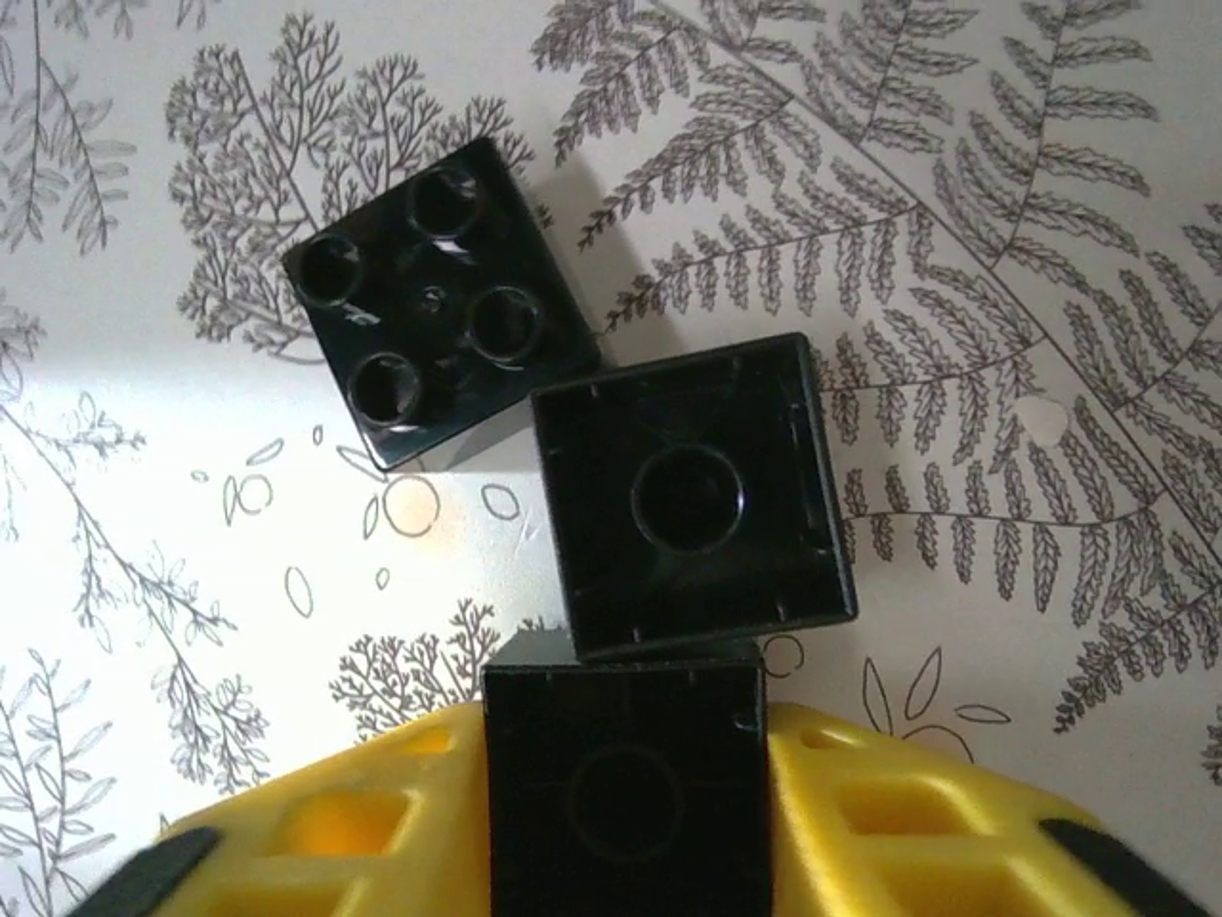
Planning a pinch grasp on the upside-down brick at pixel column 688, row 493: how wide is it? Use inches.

around 1.2 inches

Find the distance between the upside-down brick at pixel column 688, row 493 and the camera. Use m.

around 0.083 metres

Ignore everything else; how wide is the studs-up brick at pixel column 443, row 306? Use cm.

around 3.0 centimetres

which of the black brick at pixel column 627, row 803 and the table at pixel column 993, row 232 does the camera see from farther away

the table

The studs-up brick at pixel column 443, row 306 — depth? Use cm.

around 8.8 centimetres

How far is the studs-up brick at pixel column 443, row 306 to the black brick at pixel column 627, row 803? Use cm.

around 5.9 centimetres

